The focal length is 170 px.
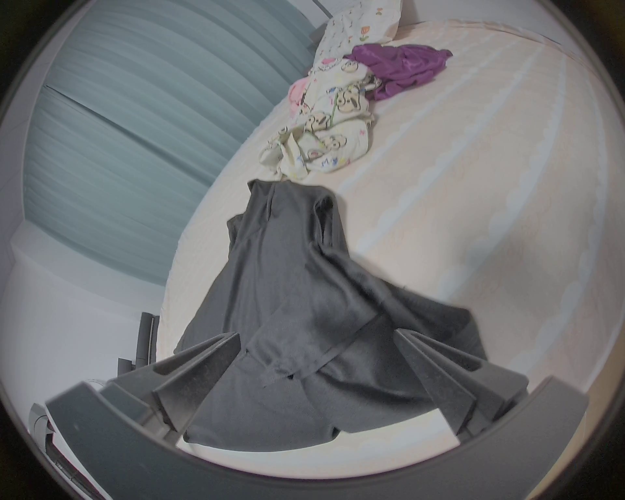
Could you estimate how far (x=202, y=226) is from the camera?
0.683m

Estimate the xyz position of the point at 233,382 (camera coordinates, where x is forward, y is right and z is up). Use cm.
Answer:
(18.0, -10.7, -18.1)

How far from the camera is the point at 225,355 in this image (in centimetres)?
7.3

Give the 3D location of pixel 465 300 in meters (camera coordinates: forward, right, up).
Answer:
(0.086, 0.103, -0.034)

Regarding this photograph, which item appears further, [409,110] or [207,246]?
[207,246]

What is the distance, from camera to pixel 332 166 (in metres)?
0.209

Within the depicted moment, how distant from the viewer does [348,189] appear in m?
0.193

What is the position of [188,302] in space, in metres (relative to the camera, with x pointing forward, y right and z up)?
(0.441, -0.388, -0.164)

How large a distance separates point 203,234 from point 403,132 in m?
0.708

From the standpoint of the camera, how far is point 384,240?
0.144 meters

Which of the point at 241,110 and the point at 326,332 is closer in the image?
the point at 326,332

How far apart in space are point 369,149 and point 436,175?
100 mm

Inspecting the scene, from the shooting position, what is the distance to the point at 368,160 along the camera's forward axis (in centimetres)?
19.1

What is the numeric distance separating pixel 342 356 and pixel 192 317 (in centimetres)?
43.9

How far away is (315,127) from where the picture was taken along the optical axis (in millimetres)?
211

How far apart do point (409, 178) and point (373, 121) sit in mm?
132

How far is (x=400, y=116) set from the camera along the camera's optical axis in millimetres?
183

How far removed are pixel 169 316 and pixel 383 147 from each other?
953 mm

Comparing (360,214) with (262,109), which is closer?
(360,214)

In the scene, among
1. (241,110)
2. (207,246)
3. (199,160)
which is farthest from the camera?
(199,160)

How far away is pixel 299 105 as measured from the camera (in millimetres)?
306

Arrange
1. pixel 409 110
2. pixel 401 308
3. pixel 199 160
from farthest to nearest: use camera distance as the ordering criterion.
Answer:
pixel 199 160
pixel 409 110
pixel 401 308

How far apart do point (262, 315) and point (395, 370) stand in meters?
0.161
